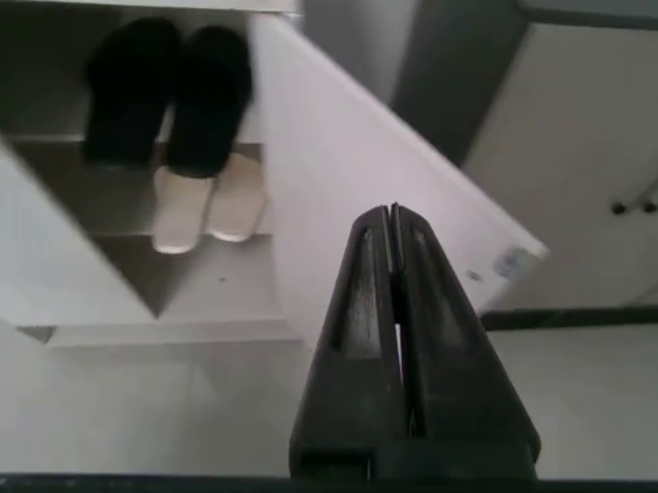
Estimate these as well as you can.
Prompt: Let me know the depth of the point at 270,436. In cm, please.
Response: Approx. 88.7 cm.

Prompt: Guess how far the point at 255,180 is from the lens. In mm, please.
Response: Approx. 714 mm.

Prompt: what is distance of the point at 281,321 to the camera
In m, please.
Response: Approx. 0.966 m.

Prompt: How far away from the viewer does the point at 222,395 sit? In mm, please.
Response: Approx. 919 mm.

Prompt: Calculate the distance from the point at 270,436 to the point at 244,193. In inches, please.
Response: Approx. 19.1 in.

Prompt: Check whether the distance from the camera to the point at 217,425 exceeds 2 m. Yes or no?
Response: No.

